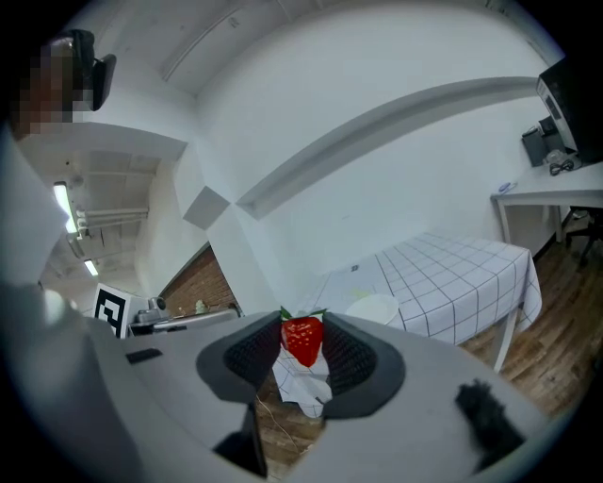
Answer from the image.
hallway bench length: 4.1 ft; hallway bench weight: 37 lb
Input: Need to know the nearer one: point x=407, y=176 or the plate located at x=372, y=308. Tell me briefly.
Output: The nearer one is the plate located at x=372, y=308.
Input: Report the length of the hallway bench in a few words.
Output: 4.1 ft
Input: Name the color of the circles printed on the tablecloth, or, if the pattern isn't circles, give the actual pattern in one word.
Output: Grid
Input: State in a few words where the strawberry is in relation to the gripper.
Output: Between the gripper's two fingers
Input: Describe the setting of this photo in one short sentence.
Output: It is an indoor room with white walls and a wooden floor.
